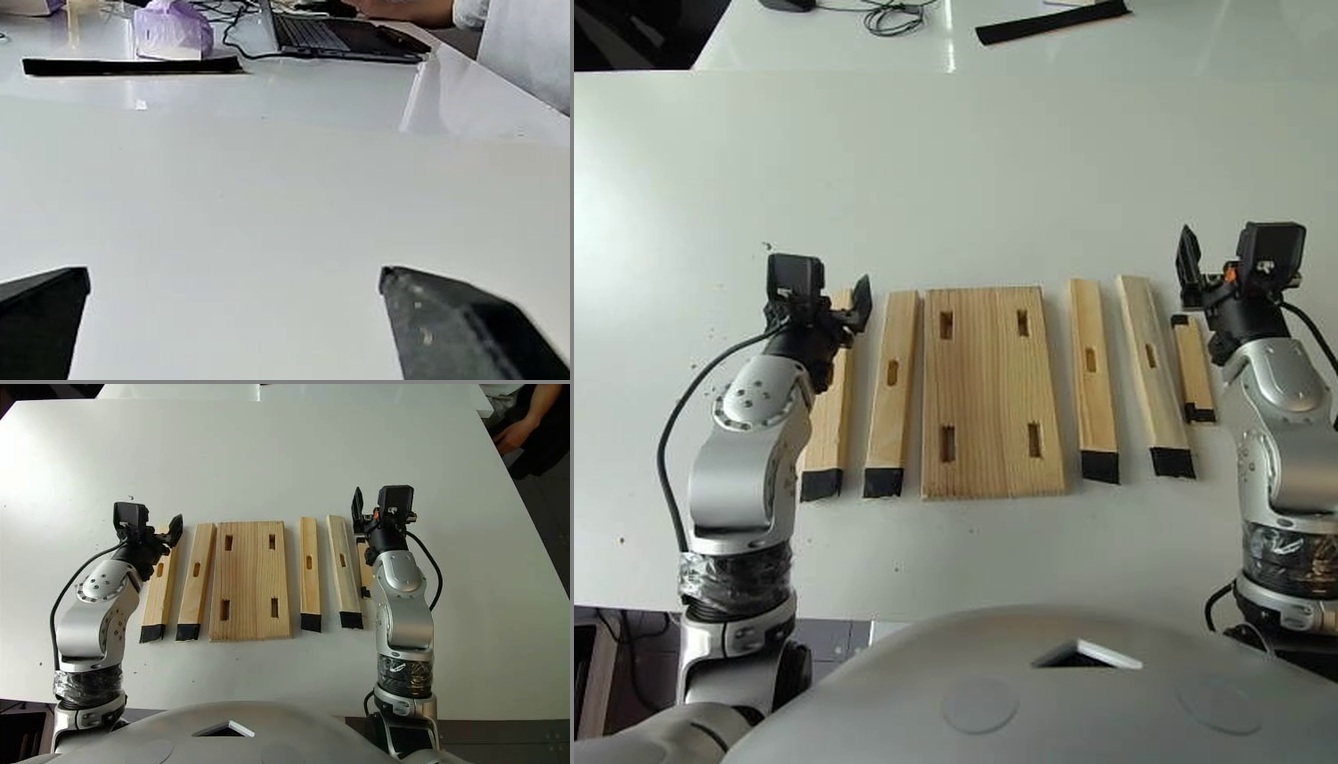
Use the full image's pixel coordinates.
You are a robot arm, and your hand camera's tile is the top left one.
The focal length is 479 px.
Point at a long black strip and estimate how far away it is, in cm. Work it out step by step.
Pixel: (131, 65)
Edge pixels: (24, 69), (239, 64)
Apparent size = sqrt((239 - 24)^2 + (69 - 64)^2) = 215 px
True size: about 26.5 cm
Distance = focal length * true size / apparent size = 479 * 26.5 / 215 = 59.0 cm
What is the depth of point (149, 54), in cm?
65.2
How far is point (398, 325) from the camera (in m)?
0.093
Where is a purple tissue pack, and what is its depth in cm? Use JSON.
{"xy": [171, 29], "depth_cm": 63.3}
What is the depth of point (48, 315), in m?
0.083
